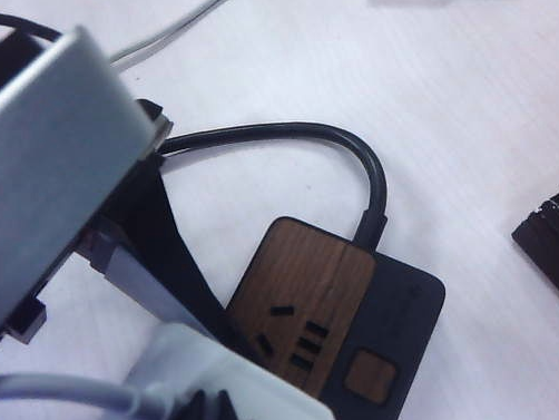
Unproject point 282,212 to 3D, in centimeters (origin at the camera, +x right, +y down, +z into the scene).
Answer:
(0.1, 0.1, 22.2)

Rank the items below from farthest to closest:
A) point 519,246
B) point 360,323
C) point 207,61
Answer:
point 207,61
point 519,246
point 360,323

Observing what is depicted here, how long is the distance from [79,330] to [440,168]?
17.1 cm

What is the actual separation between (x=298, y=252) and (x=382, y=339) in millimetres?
41

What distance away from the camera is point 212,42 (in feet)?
0.844

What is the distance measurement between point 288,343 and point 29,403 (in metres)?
0.122

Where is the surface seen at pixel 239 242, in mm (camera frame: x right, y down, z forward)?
(-17, 14, 221)

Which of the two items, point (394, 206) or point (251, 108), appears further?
point (251, 108)

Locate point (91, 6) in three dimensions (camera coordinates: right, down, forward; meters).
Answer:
(-0.104, -0.113, 0.278)

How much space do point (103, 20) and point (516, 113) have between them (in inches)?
8.38

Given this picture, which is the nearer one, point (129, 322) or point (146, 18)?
point (129, 322)

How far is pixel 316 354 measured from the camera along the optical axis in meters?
0.171

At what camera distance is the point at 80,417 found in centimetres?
20.8

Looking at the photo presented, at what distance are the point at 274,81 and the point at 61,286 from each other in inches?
5.42

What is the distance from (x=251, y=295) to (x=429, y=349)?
0.235ft

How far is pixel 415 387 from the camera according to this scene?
191 mm

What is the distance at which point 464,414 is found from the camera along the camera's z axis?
186 millimetres

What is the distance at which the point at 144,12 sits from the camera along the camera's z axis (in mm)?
271

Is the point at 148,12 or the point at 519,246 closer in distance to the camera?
the point at 519,246

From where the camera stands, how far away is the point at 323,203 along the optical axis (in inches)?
8.67

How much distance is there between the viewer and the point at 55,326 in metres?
0.222

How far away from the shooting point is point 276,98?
0.241 meters

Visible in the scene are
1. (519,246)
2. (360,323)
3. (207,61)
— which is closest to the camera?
(360,323)
